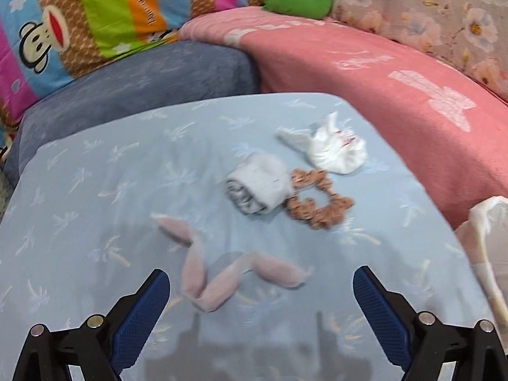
Determine whether the rolled grey-white wad is down or up from the twisted pink strip in the image. Format: JSON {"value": "up"}
Which horizontal direction does the brown scrunchie take toward the blue-grey cushion seen at (147, 79) in this image, right or left? Format: JSON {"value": "left"}
Based on the image, is the rolled grey-white wad more than 12 centimetres across? Format: JSON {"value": false}
What horizontal direction, left or right, takes the light blue table cover seen at (72, 220) to the rolled grey-white wad in this picture? Format: JSON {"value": "right"}
In terms of the image's left and right, which way does the brown scrunchie go to reach the twisted pink strip? Format: JSON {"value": "left"}
Up or down in the image: which way must the blue-grey cushion seen at (147, 79) move to reach the twisted pink strip? Format: JSON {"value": "down"}
